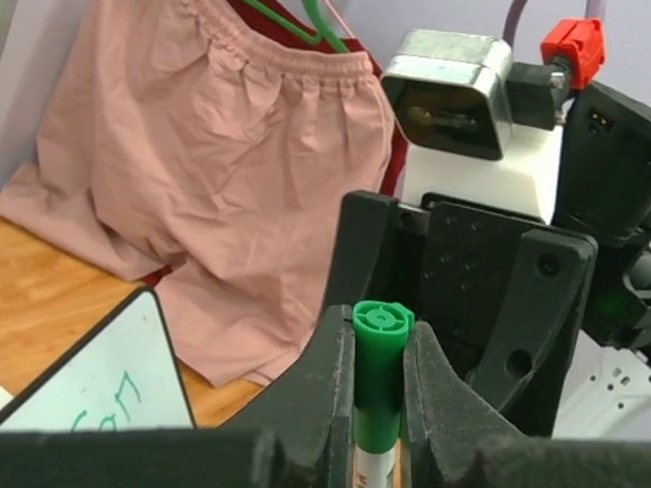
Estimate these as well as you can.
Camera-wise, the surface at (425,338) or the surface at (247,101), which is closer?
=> The surface at (425,338).
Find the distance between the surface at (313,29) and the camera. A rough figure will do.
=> 80 cm.
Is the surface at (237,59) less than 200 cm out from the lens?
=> Yes.
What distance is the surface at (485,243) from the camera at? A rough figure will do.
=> 22 cm.
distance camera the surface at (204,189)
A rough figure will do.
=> 81 cm.
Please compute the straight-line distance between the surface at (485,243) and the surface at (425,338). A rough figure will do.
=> 11 cm.
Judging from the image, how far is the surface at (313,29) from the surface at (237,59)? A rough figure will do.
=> 11 cm.
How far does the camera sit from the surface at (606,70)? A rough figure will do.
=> 73 cm.
